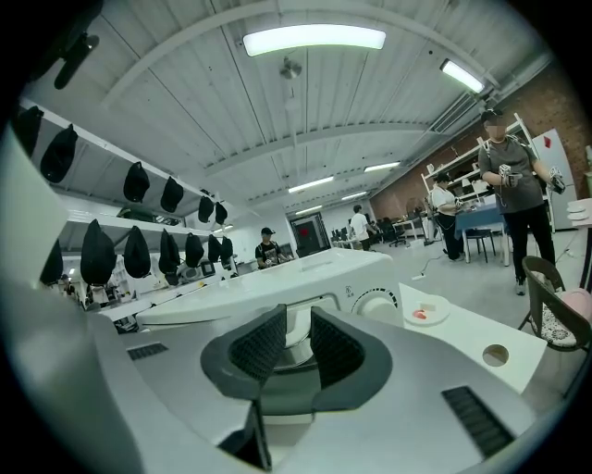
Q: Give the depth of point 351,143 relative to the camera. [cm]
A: 261.0 centimetres.
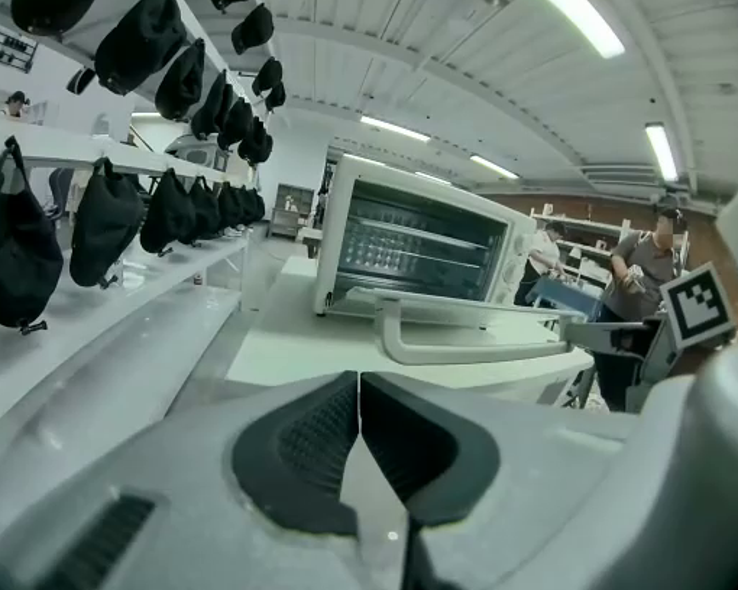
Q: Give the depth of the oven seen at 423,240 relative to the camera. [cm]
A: 38.8 centimetres.
